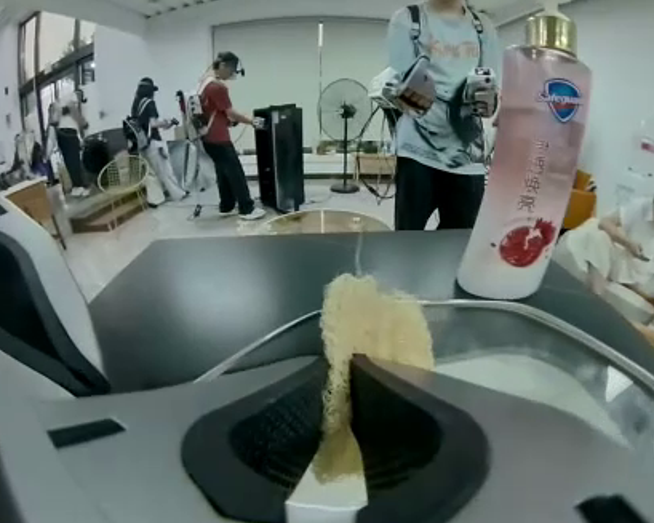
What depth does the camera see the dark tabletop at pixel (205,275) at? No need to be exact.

22 cm.

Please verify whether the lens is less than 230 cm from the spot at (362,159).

Nope.

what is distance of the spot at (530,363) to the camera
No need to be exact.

12 cm.

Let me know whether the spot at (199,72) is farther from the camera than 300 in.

Nope.

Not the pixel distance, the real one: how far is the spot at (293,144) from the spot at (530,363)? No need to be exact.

234 cm.

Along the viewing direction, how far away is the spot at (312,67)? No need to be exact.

311 cm.

